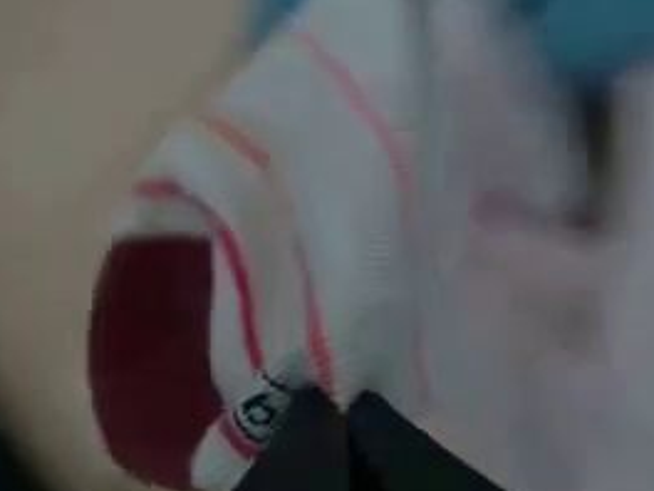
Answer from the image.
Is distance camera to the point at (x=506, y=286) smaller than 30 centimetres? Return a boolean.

true

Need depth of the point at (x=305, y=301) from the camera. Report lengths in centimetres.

12.2 centimetres

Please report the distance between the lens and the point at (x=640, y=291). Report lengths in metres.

0.217 metres

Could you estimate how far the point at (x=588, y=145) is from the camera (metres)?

0.215 metres

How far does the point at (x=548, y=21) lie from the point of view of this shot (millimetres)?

205 millimetres

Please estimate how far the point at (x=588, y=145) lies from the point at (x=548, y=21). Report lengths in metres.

0.034 metres

